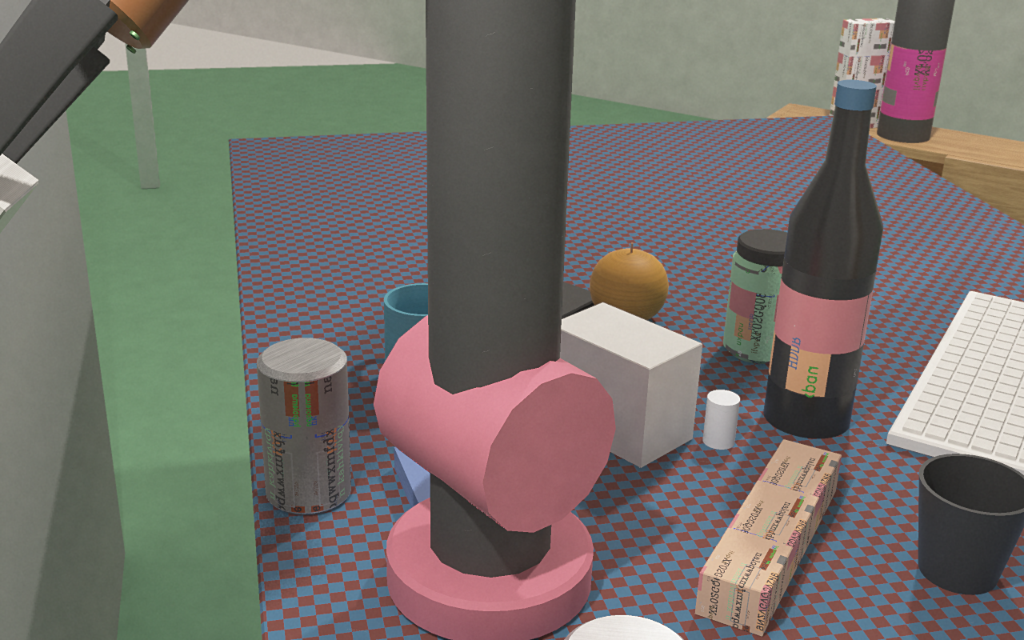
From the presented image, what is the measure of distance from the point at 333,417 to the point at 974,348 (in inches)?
25.63

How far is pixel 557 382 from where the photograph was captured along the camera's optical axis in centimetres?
72.8

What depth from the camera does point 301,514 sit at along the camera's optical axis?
2.992 feet

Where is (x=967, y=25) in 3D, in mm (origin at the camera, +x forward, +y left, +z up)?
(4057, -1542, 998)

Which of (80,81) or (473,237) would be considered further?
(473,237)

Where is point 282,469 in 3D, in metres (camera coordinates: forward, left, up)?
(0.894, 0.171, -0.111)

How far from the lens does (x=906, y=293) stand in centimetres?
133.1

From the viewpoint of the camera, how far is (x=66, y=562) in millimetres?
1437

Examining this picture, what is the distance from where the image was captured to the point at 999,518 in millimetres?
806

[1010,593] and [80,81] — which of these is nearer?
[80,81]

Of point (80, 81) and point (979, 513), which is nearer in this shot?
point (80, 81)

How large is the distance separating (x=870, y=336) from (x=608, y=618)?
1.919 feet

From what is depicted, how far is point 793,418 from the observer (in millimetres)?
1036

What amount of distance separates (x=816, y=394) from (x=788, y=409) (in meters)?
0.03

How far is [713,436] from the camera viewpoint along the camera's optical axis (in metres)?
1.01

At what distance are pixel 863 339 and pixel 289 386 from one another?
1.592 ft

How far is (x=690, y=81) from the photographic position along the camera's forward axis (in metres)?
4.65
